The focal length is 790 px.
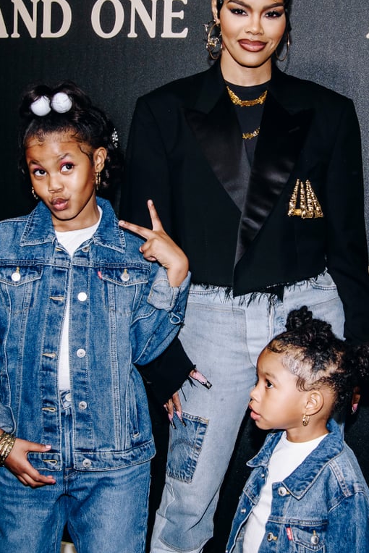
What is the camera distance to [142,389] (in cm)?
202

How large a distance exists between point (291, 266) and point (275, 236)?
0.29 ft

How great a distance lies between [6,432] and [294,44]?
140cm

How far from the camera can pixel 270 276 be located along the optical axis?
6.69 ft

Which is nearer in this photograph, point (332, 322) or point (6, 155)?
point (332, 322)

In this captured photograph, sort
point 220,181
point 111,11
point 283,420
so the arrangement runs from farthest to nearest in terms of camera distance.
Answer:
point 111,11 > point 220,181 > point 283,420

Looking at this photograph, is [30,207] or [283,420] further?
[30,207]

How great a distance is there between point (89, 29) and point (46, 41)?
0.16m

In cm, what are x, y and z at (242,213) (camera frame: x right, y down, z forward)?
(15, -16, 205)

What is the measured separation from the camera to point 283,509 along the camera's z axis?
1.72 m

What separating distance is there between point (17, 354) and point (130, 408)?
1.00 ft

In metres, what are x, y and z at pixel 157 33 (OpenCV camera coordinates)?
(-0.09, -0.77, 2.50)

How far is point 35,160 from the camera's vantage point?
1.89 m

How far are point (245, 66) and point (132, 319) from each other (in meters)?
0.72

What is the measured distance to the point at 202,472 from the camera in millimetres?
2107

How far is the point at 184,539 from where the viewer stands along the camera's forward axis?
7.04 feet

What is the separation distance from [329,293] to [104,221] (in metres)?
0.62

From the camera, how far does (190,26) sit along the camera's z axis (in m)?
2.46

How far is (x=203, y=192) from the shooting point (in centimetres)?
208

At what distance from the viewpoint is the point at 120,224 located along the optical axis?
6.46ft

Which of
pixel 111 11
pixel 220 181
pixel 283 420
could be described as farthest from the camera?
pixel 111 11

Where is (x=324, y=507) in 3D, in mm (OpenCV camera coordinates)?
(299, 493, 1716)

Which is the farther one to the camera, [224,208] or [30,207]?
[30,207]
